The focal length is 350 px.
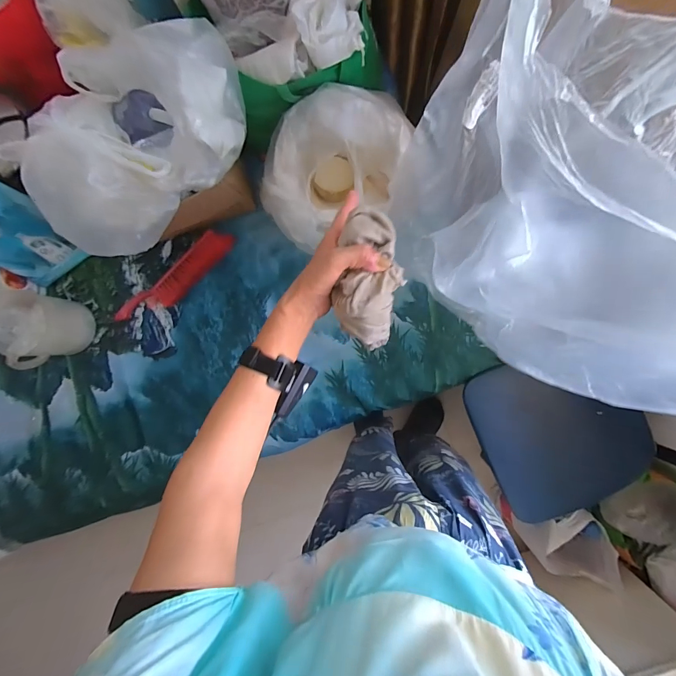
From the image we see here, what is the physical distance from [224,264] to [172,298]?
17.4 cm

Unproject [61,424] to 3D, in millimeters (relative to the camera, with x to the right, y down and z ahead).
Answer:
(-822, 257, 1047)

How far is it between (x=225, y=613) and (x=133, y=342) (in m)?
0.961

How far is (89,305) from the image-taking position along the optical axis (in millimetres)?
1046

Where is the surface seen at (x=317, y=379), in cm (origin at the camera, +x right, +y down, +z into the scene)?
(-5.4, 11.1, 94.8)

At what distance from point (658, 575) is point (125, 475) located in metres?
1.399

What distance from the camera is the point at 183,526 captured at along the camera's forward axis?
291 mm

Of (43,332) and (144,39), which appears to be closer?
(144,39)

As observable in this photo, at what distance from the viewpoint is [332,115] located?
0.725 metres

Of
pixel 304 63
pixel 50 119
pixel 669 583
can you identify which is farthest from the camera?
pixel 669 583

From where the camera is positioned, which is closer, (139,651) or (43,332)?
(139,651)

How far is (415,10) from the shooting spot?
911mm

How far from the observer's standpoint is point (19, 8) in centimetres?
77.5

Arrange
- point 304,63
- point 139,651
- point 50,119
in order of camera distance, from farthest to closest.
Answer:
point 304,63 > point 50,119 > point 139,651

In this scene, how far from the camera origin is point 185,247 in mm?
1002

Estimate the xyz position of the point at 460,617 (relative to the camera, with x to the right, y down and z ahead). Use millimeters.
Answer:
(86, 196, 247)

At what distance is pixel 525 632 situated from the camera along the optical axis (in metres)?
0.241

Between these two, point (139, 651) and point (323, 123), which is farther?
point (323, 123)

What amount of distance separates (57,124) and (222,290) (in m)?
0.473

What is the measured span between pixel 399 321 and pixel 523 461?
0.459m

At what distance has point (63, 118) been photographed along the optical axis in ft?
2.056

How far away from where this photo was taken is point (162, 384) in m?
1.000

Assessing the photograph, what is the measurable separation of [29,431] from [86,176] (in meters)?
0.827
